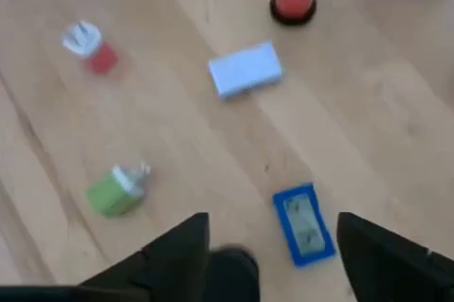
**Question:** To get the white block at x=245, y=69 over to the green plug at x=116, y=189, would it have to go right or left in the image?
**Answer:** left

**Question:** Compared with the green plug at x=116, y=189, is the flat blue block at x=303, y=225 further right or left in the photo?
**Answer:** right

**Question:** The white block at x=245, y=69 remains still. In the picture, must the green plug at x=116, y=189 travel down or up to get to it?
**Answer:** up

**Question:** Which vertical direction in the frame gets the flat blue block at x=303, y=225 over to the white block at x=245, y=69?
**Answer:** up

